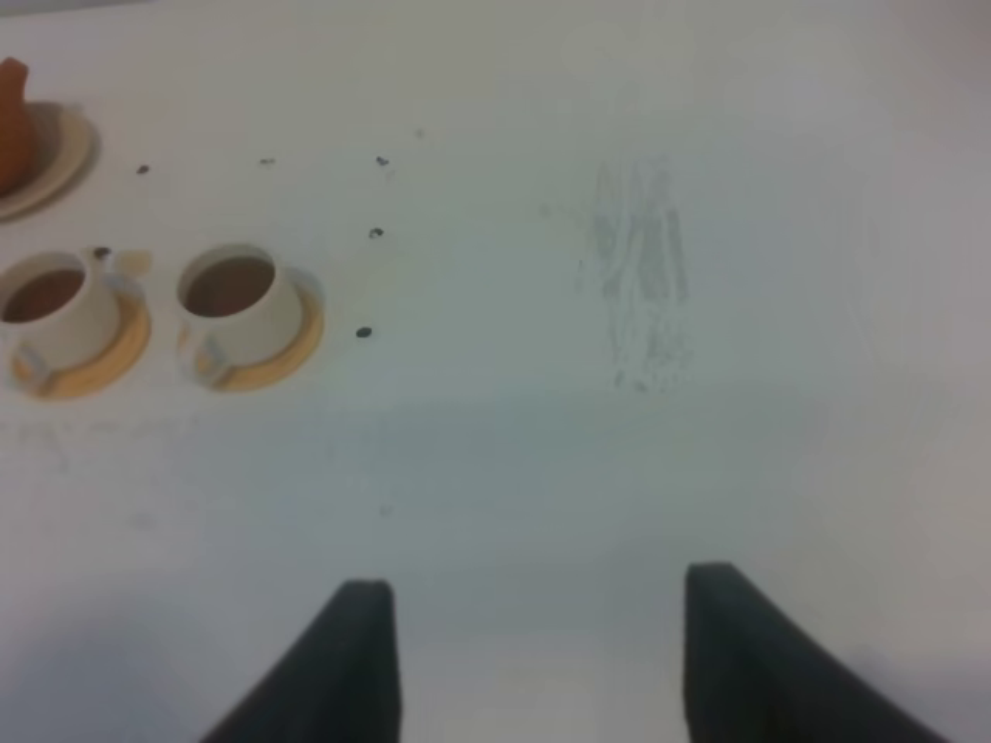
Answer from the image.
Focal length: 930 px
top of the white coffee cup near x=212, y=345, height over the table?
Its top is 0.042 metres up.

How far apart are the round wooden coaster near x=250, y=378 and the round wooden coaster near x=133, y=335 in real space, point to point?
Looks like 0.077 metres.

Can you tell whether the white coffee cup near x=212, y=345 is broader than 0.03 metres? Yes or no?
yes

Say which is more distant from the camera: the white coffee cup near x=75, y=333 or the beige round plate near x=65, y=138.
I'd go with the beige round plate.

